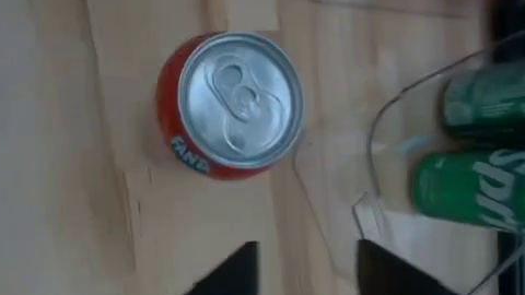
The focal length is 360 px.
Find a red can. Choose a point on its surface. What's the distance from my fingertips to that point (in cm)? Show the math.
Where the fingertips would meet: pixel (298, 254), depth ≈ 10.9 cm
Red can: pixel (230, 105), depth ≈ 14.0 cm
Ahead = object depth − fingertip depth = 14.0 − 10.9 = 3.1 cm
Right of the fingertips ≈ -2.4 cm
Down from the fingertips ≈ -5.4 cm
Straight-line distance = √(ahead² + right² + down²) = √(3.1² + (-2.4)² + (-5.4)²) = 6.7 cm
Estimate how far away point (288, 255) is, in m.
0.296
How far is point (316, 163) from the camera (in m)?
0.300
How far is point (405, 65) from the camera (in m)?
0.331
